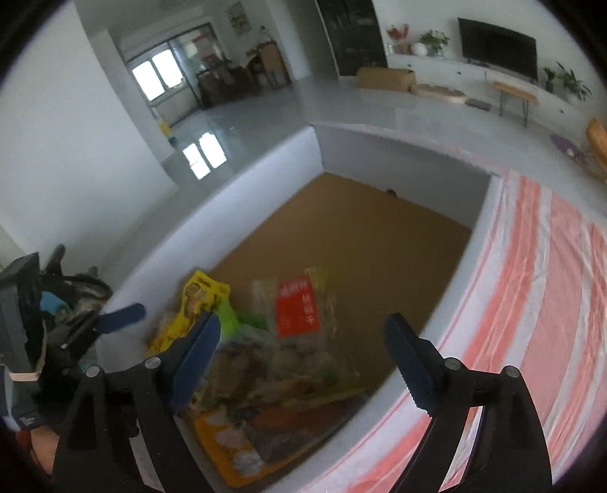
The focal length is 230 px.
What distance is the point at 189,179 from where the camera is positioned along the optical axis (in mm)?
1869

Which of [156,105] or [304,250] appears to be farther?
[156,105]

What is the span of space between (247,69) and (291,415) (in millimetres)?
4249

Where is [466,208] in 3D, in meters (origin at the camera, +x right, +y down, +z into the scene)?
(0.202, -0.052, 0.230)

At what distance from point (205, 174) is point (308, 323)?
1.980m

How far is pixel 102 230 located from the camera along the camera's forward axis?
1388 mm

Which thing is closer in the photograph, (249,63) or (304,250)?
(304,250)

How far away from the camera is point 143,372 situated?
0.058 metres

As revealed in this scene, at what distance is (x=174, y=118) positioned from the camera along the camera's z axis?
3.632 meters

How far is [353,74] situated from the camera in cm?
244.7

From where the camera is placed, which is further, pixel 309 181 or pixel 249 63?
pixel 249 63

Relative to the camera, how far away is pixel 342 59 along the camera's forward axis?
2370mm

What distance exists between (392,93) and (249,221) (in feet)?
8.262

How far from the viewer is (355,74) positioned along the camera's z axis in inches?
96.03

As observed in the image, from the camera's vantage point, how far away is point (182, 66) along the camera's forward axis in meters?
3.090

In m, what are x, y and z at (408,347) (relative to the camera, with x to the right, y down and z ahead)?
(0.043, 0.038, 0.081)

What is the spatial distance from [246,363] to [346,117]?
2066 mm

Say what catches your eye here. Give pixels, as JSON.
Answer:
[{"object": "red-and-white striped cloth", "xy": [531, 284]}]
